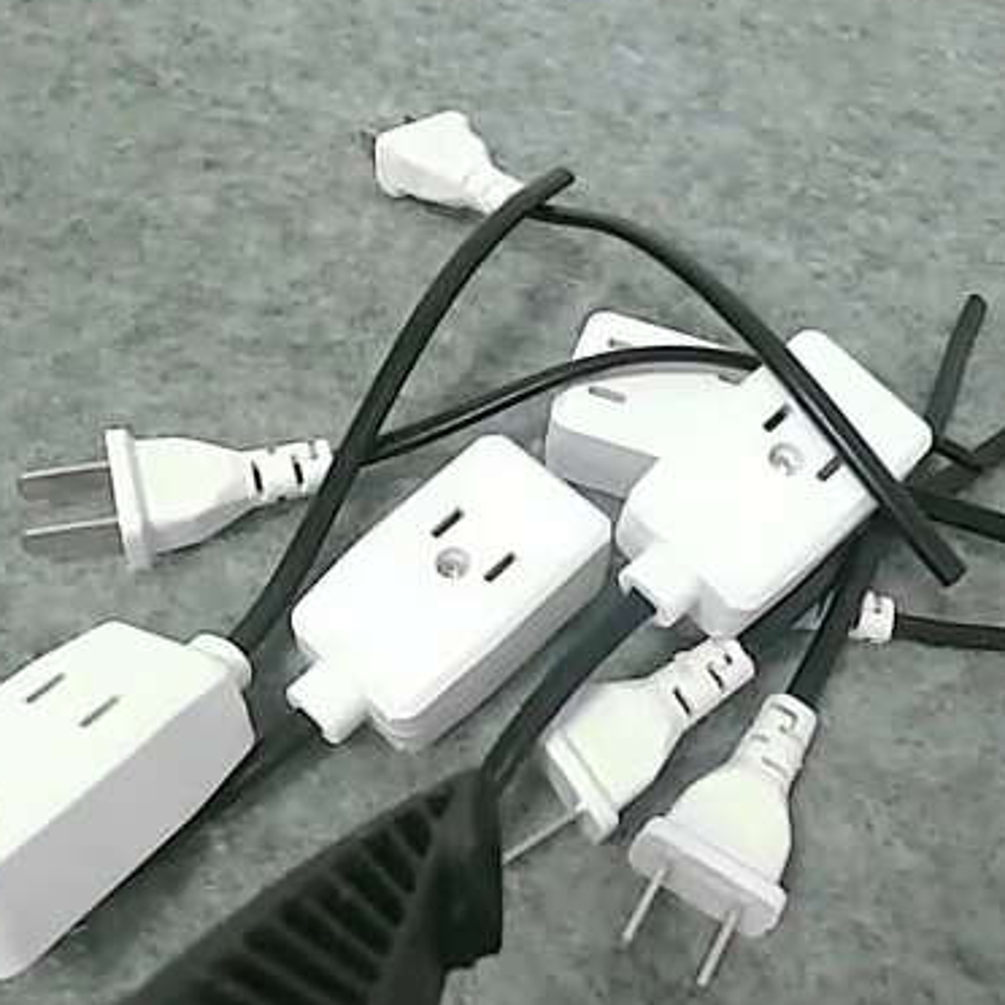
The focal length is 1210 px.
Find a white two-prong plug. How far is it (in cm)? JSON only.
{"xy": [174, 490], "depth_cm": 21.1}
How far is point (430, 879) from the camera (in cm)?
10.8
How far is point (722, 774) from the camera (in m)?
0.198
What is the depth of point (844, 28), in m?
0.356
